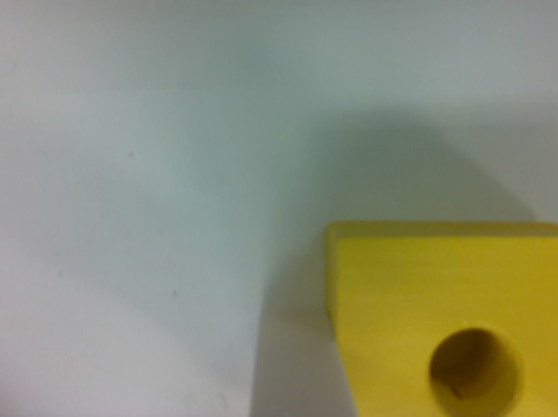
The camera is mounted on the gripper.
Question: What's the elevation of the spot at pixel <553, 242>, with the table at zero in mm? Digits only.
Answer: 34

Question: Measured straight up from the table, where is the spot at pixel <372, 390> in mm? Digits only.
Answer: 32

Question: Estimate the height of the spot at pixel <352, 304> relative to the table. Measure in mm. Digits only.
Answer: 32

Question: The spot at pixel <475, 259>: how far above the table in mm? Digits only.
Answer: 34

